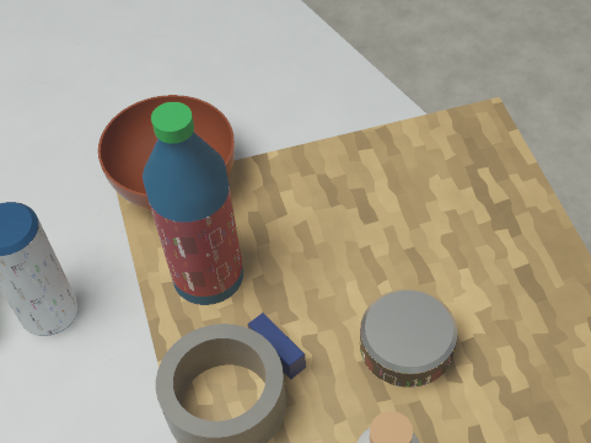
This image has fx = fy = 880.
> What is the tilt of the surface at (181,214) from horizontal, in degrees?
Approximately 90°.
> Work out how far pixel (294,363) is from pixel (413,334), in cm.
Approximately 10.6 cm.
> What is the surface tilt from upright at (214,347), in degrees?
Approximately 0°.
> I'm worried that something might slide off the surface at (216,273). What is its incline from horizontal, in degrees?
Approximately 90°.
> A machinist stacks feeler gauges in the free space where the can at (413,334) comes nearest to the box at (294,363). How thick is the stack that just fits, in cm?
Approximately 5.0 cm.
